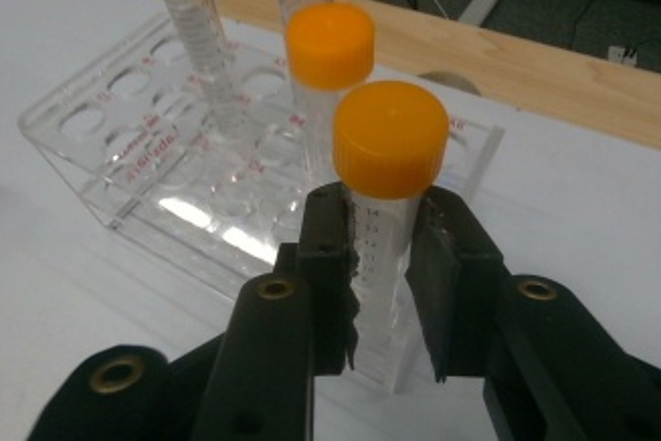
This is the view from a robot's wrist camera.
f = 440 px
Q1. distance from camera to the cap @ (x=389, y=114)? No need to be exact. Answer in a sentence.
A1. Relative to the camera, the cap @ (x=389, y=114) sits at a depth of 0.07 m.

